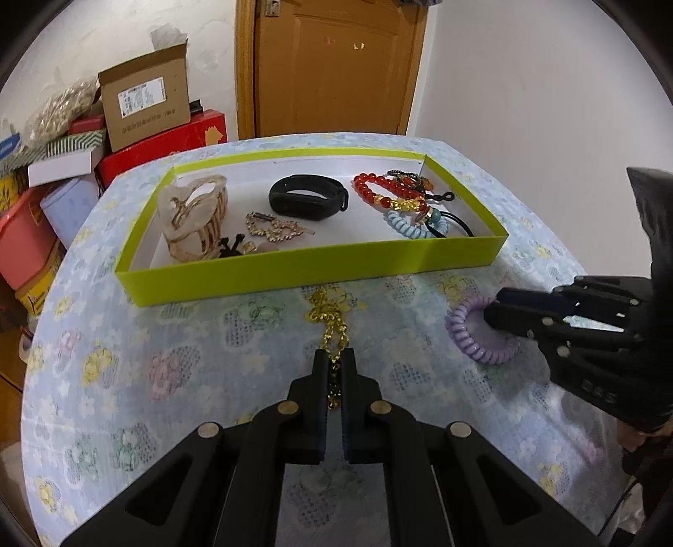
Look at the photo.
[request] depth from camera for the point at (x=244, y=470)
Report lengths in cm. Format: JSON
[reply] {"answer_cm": 4.6}
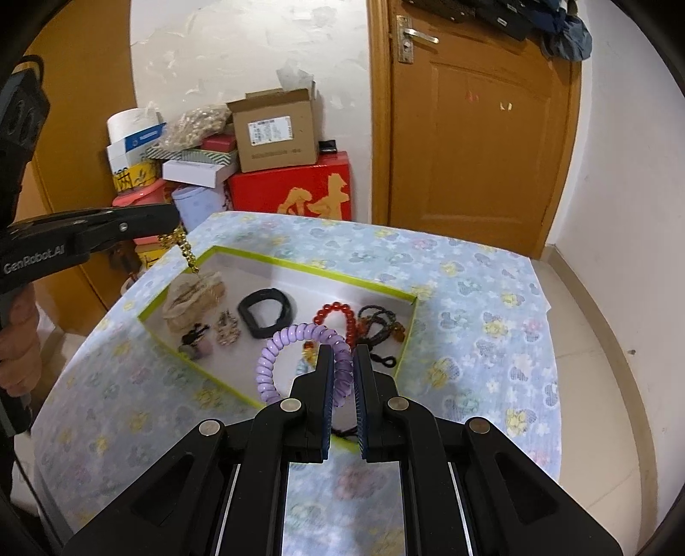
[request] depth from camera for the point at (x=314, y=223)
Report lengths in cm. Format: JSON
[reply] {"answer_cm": 41.9}
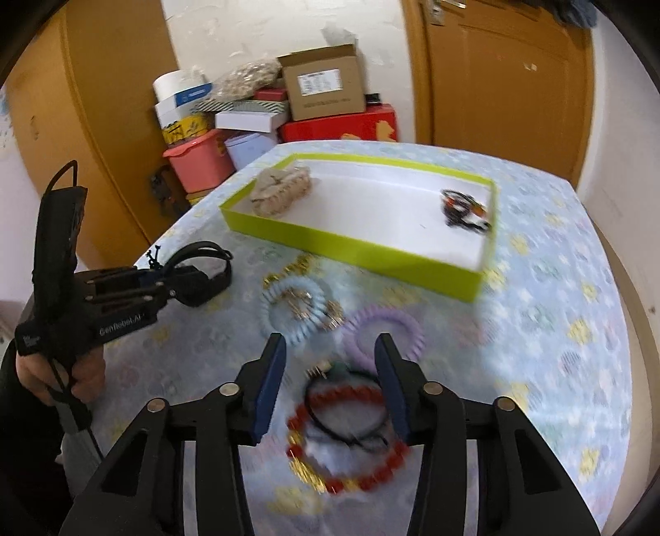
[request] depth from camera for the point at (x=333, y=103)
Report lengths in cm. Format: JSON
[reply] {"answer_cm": 68.8}
